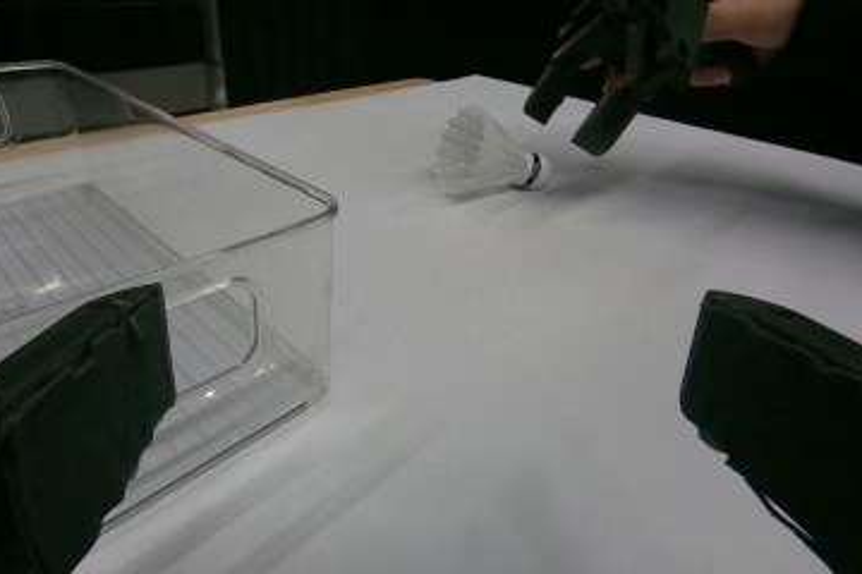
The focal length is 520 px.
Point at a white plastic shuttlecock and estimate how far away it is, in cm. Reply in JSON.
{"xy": [484, 163], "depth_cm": 35.4}
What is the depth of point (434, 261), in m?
0.29
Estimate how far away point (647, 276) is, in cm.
29.5
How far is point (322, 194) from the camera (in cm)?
16.1
